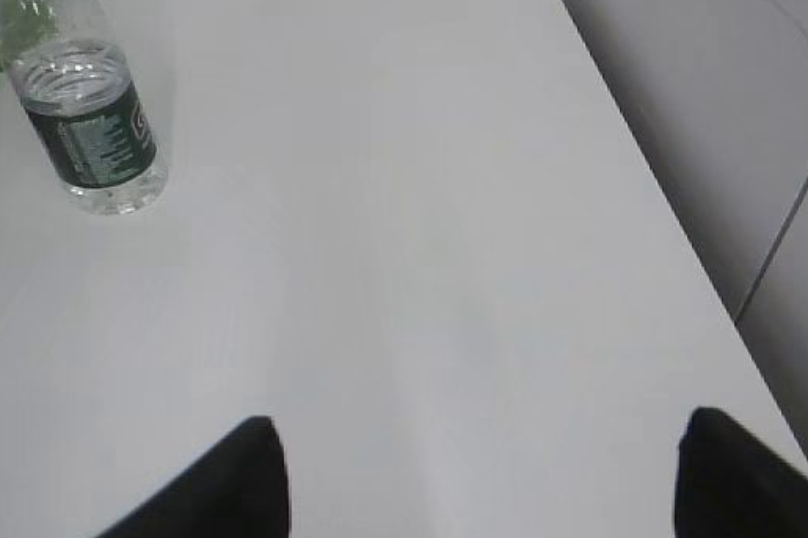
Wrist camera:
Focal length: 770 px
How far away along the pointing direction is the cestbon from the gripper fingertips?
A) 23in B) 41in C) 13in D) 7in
C)

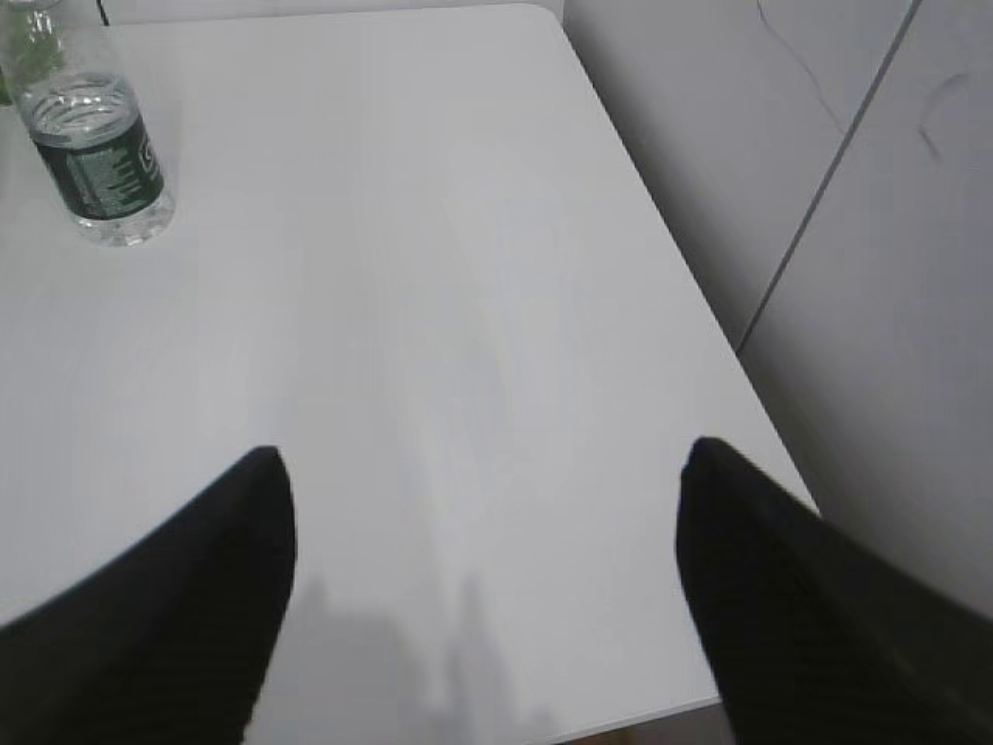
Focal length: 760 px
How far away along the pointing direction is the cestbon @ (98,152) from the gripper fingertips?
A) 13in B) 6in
A)

